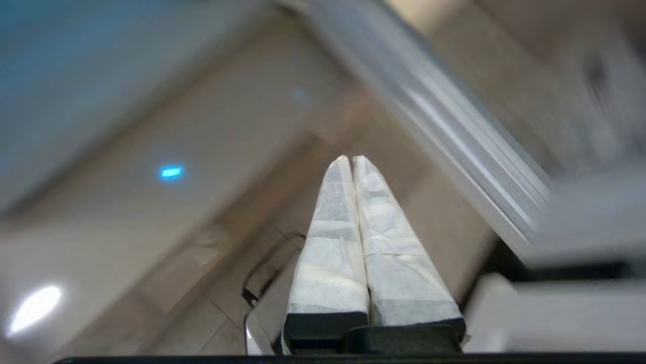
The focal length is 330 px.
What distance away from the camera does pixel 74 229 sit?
0.899 feet

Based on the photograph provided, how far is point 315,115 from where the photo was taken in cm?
37.6

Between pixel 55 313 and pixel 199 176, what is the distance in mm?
153

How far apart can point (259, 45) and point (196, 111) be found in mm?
111

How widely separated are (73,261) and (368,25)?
1.151 feet

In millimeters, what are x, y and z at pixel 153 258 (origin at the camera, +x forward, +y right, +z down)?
(284, -146, 63)

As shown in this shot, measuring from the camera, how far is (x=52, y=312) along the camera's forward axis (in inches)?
9.96

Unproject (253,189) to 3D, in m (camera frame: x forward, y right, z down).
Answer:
(0.328, -0.068, 0.004)

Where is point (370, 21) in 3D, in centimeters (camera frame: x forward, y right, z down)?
(34.5, 5.1, -17.3)

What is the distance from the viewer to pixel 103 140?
261 mm

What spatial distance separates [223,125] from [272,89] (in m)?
0.072

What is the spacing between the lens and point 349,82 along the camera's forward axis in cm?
40.3

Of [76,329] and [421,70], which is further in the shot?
[421,70]

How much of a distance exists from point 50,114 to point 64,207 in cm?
7.8

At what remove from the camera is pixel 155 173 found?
0.305 m

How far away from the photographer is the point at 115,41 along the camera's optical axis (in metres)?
0.282

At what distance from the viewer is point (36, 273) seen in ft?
0.847

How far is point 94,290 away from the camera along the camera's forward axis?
0.868 ft

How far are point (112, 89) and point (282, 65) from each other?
0.590ft

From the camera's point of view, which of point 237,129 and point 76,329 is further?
point 237,129
